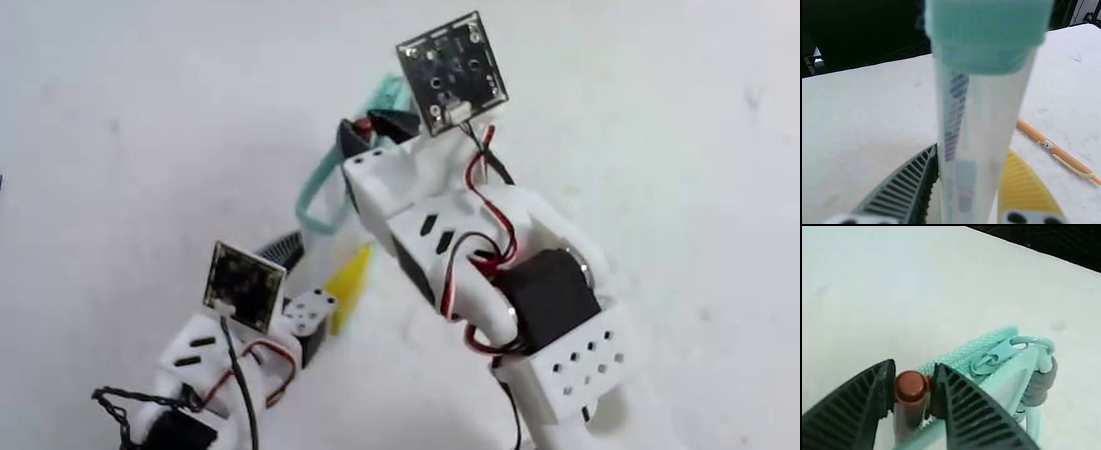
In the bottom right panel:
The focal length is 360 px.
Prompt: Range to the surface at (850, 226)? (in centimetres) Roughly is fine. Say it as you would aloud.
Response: fifty-four centimetres

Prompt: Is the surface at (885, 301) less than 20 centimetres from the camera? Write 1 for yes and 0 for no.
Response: 0

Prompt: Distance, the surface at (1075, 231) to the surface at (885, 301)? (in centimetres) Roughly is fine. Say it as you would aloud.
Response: forty-seven centimetres

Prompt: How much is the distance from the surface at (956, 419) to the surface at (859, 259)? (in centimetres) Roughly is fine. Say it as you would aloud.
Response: forty-three centimetres

